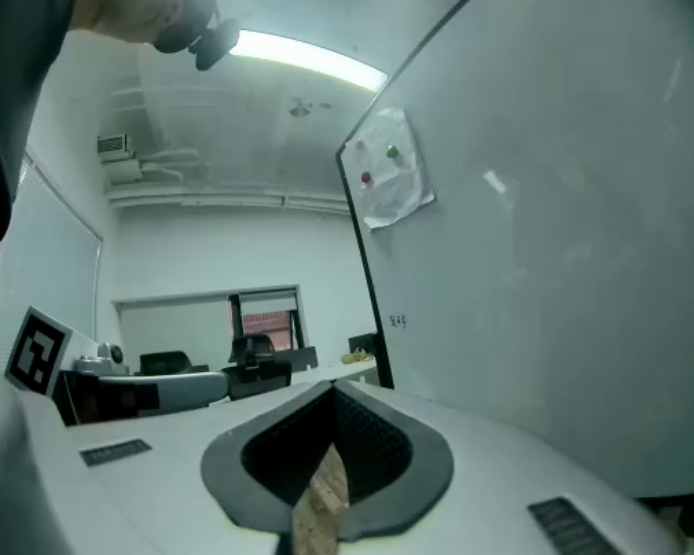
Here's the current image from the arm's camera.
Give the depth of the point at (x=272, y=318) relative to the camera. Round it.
Approximately 2.5 metres.
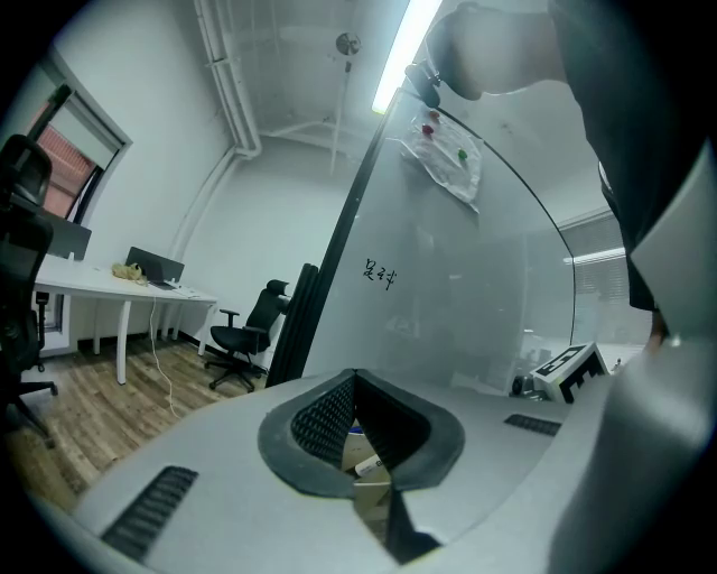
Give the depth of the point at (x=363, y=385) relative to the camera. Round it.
Approximately 0.1 metres.
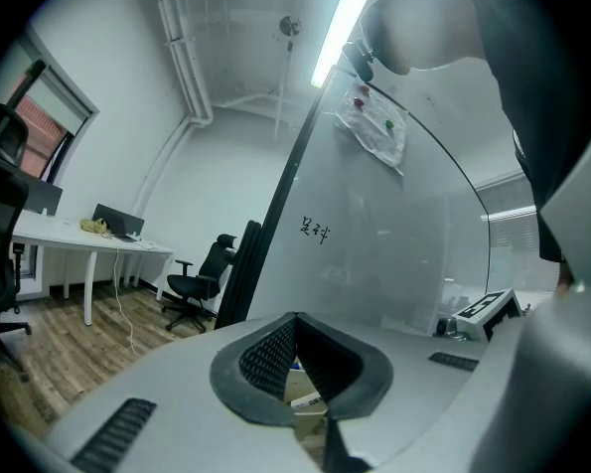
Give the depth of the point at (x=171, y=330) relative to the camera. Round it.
Approximately 1.2 metres.
